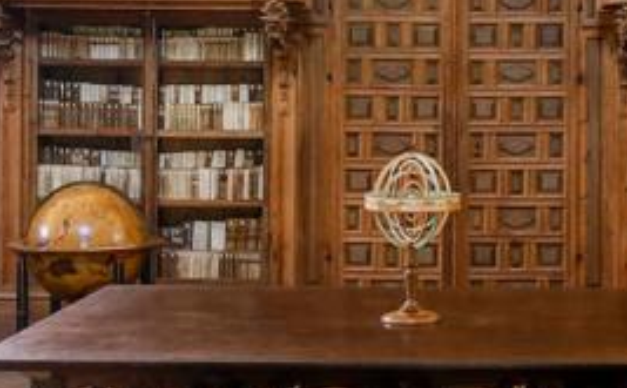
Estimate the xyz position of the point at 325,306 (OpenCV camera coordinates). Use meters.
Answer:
(0.03, 0.29, 2.87)

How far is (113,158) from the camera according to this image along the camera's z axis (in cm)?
711

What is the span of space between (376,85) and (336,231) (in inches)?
37.6

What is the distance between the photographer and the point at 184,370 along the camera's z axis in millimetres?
2252

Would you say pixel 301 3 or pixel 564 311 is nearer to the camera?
pixel 564 311

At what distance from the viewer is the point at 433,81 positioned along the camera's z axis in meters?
6.90

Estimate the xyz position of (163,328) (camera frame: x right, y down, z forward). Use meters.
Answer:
(-0.34, 0.31, 2.58)

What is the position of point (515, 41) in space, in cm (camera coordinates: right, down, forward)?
(128, -97, 687)

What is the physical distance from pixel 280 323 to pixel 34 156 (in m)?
4.72

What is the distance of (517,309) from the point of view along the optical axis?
282 cm

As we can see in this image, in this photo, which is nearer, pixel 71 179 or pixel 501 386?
pixel 501 386

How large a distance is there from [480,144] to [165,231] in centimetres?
206

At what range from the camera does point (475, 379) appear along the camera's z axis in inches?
87.6

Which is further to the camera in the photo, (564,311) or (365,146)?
(365,146)

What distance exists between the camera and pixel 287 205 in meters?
6.80

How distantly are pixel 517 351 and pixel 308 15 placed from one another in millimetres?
4895

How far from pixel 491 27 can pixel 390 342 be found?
15.9ft

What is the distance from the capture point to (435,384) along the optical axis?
229 centimetres

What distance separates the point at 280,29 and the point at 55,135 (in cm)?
160

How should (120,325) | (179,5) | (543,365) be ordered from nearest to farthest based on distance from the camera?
(543,365)
(120,325)
(179,5)

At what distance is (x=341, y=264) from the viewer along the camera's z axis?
696cm

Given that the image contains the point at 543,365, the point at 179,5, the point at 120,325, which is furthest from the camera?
the point at 179,5

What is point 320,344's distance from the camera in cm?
235
